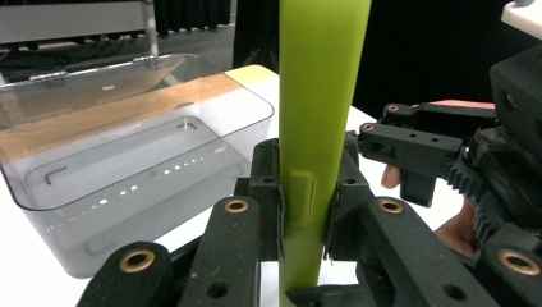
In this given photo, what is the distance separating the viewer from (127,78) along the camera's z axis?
1.103 ft

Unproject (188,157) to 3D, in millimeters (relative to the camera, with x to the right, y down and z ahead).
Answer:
(-69, 4, 235)

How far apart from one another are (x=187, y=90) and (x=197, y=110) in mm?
40

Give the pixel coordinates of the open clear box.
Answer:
[129,159]

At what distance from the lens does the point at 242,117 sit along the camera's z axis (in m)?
0.355

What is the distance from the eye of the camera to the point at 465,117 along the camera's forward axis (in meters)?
0.138

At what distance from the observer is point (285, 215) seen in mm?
83

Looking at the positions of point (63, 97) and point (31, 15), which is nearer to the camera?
point (63, 97)

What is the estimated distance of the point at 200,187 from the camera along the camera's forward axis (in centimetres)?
27.4

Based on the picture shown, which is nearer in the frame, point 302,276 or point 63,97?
point 302,276

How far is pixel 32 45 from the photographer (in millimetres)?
1595

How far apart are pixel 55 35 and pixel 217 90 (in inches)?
56.55

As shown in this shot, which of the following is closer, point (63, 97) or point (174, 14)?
point (63, 97)

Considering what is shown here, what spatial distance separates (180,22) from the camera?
207.5cm

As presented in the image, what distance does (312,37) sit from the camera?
0.181 feet

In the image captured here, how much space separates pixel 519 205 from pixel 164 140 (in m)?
0.367

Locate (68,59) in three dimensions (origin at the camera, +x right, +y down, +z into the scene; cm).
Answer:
(-121.3, -56.5, 165.2)

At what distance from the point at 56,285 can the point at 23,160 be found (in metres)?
0.166
